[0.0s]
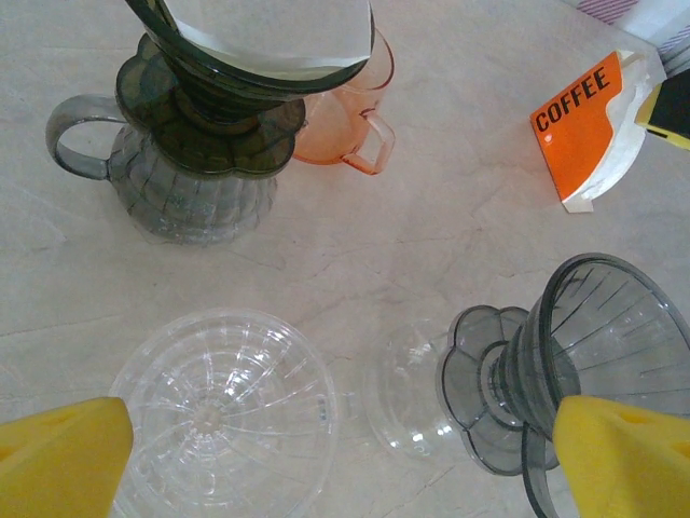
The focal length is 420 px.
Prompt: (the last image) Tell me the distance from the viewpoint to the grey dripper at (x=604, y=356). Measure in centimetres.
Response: 21.6cm.

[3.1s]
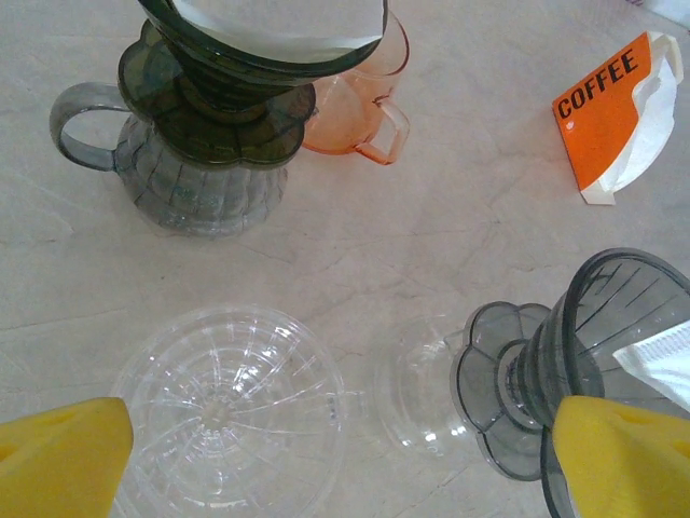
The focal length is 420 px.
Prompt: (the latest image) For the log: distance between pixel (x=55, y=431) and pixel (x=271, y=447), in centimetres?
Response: 20.9cm.

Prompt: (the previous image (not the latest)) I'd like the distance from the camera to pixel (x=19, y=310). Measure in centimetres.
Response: 24.0cm.

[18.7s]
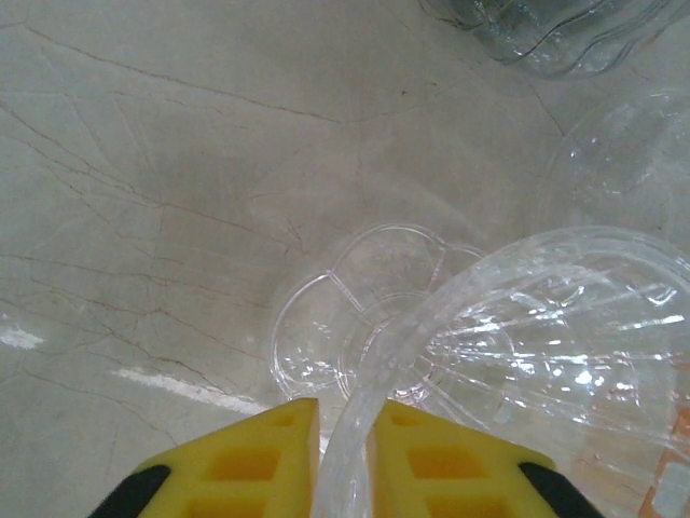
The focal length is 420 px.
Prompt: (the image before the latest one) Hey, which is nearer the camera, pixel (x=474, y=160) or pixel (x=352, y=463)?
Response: Pixel (x=352, y=463).

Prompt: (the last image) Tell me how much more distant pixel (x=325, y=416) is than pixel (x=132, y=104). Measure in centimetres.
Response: 3.4cm.

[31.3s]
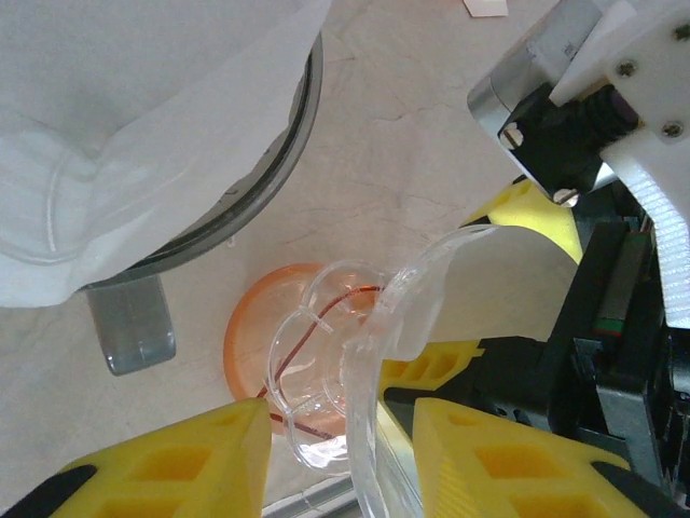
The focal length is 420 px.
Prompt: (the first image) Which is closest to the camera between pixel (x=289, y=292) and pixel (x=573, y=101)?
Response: Pixel (x=289, y=292).

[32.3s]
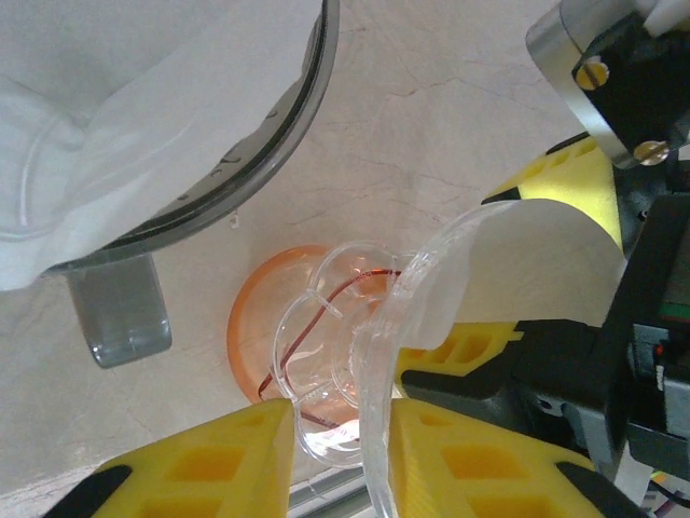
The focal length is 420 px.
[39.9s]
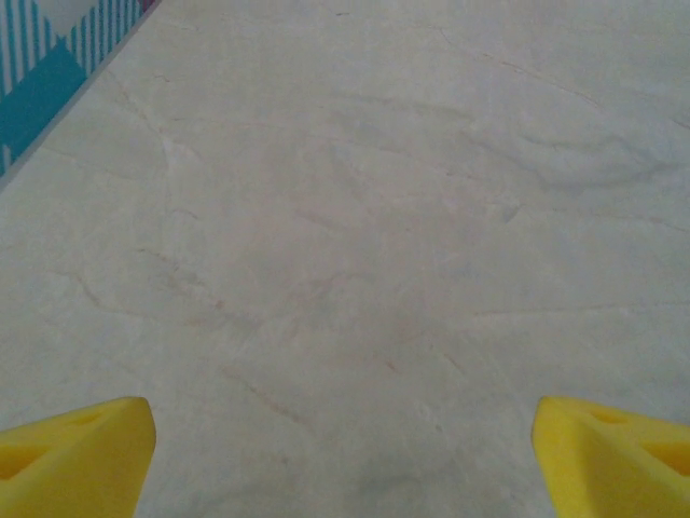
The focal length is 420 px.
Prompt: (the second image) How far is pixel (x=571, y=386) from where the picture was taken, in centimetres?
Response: 15.0cm.

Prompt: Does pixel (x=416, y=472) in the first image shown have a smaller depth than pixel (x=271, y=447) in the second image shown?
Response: No.

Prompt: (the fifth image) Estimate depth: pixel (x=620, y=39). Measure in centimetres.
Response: 7.4cm.

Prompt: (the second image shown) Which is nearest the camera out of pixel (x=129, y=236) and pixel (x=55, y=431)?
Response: Pixel (x=55, y=431).

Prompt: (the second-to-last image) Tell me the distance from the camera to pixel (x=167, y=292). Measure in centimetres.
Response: 22.7cm.

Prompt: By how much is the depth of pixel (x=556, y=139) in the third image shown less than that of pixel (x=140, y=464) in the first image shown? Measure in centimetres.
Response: 7.0cm.

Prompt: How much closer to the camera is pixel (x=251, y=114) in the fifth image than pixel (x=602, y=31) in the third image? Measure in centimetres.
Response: 10.9cm.

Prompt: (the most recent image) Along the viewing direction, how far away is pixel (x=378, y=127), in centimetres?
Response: 22.3cm.

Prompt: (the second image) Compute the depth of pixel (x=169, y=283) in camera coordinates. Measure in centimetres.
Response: 27.0cm.

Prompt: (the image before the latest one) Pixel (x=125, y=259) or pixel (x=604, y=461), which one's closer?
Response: Pixel (x=125, y=259).

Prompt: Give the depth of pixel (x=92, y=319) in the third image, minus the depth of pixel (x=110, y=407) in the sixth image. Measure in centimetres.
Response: 4.4cm.

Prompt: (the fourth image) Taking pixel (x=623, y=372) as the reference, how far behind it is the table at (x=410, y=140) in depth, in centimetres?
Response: 22.8cm.

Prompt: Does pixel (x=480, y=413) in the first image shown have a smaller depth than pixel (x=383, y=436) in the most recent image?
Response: No.

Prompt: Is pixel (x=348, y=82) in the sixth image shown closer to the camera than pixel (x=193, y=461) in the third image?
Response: No.

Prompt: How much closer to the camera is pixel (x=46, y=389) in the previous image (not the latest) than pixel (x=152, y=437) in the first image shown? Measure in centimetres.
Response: 4.5cm.

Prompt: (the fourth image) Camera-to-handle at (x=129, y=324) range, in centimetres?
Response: 8.2cm.

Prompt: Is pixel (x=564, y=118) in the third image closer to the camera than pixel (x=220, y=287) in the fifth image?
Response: Yes.

